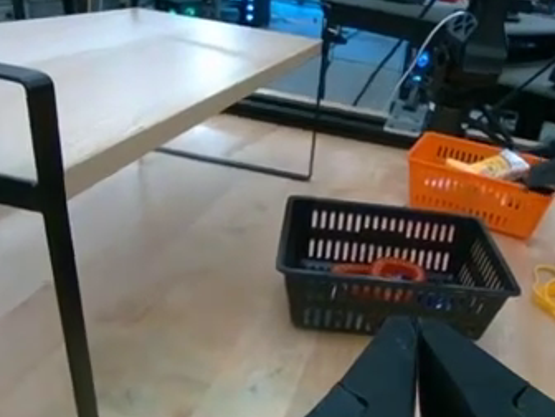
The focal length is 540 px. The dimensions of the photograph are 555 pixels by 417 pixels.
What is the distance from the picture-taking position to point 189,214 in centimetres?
49.8

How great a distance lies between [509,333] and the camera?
362 millimetres

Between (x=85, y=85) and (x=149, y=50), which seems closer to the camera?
(x=85, y=85)

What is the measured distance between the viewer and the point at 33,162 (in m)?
0.20

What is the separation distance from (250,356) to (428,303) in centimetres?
11.6

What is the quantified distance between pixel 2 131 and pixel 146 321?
6.68 inches

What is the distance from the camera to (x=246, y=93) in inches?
13.97

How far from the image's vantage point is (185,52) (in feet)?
1.33

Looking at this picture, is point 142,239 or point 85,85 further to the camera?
point 142,239

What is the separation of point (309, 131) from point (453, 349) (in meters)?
0.68

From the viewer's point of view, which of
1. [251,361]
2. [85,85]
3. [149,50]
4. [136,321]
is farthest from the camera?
[149,50]

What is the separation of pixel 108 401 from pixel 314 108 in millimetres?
570

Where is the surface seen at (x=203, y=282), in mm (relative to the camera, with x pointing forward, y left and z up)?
(402, 52, -54)

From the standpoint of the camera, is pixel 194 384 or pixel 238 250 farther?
pixel 238 250

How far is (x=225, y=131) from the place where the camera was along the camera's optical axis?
0.71m

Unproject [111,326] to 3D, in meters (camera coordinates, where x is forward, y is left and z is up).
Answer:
(0.350, 0.102, -0.074)

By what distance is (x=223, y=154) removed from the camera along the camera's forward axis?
63.9 centimetres

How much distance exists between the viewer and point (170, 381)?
0.31 m

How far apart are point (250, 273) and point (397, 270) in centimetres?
11.2

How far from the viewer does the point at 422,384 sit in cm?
8.6

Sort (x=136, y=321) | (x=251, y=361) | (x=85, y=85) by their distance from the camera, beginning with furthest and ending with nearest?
(x=136, y=321)
(x=251, y=361)
(x=85, y=85)

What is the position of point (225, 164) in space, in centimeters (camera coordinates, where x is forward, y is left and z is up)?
(61.0, 5.5, 4.7)
